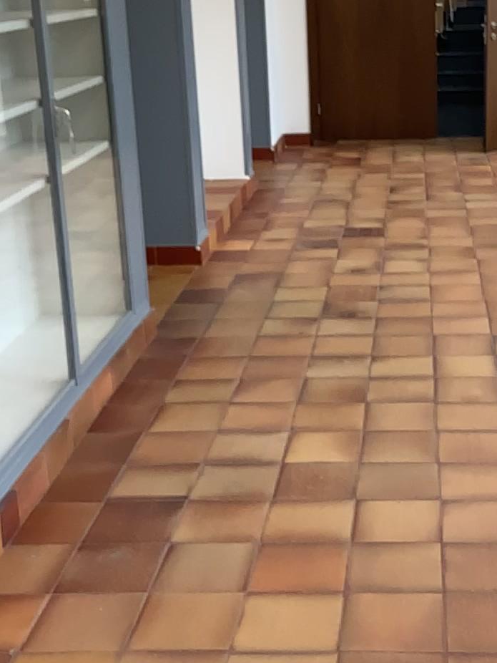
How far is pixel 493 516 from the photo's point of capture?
3179mm

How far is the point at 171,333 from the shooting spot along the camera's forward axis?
484cm

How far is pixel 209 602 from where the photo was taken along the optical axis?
9.43 feet

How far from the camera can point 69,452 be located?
3.76 m

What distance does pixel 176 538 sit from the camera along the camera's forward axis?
3.20 meters

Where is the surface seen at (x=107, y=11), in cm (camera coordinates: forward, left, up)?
(456, 56, 127)

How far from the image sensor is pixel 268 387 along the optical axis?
4219 mm

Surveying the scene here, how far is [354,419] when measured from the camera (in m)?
3.89

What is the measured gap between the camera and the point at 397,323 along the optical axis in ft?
15.8

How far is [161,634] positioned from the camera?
2.75 metres
